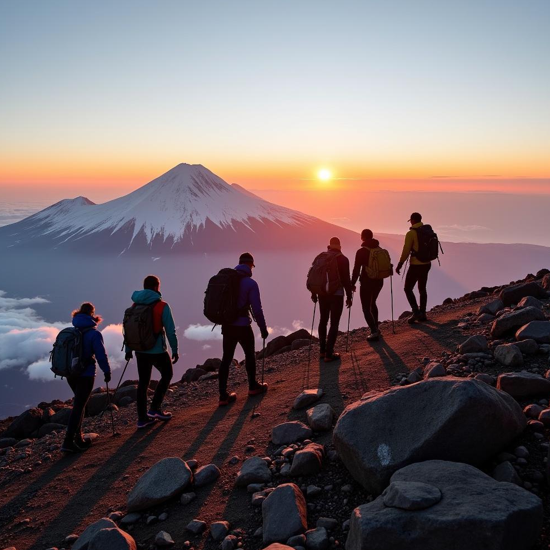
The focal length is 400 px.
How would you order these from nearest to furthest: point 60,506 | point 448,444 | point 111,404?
point 448,444, point 60,506, point 111,404

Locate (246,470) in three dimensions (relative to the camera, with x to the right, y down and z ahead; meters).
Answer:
(-0.32, 2.25, 4.65)

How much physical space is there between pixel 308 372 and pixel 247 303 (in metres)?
2.48

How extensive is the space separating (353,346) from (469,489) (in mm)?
7182

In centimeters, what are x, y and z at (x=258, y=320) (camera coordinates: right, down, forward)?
(-30, 80, 714)

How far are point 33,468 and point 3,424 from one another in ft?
15.3

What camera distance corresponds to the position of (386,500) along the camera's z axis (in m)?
2.99

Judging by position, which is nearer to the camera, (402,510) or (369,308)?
(402,510)

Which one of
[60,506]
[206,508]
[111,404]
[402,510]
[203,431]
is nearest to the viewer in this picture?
[402,510]

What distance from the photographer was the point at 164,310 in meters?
6.87

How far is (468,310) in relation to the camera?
35.9ft

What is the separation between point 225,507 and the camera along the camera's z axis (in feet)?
14.2

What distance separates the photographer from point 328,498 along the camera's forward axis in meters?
3.96

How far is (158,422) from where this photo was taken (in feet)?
24.9

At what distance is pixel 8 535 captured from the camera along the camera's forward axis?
488 centimetres

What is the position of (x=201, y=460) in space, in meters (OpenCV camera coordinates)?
(-1.01, 2.55, 5.57)

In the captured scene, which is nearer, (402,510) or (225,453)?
(402,510)

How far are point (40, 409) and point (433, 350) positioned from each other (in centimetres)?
921

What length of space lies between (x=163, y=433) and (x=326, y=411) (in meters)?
3.20

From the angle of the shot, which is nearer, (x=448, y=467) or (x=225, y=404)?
(x=448, y=467)

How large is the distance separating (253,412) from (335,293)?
294 centimetres

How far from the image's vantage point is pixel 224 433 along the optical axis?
6297 mm

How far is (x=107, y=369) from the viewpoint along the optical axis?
6.71 meters
